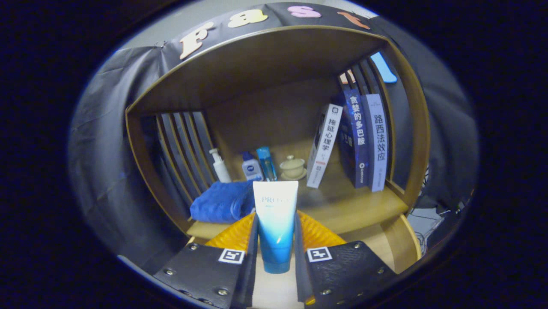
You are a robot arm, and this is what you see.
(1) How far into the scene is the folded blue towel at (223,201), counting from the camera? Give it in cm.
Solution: approximately 29.6 cm
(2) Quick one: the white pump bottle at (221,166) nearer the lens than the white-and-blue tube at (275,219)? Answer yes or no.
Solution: no
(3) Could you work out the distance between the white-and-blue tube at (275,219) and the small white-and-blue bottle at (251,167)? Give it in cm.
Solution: approximately 35.2 cm
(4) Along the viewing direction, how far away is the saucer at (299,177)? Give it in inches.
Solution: approximately 17.0 in
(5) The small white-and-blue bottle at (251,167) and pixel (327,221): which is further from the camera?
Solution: the small white-and-blue bottle at (251,167)
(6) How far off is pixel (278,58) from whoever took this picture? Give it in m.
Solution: approximately 0.210 m
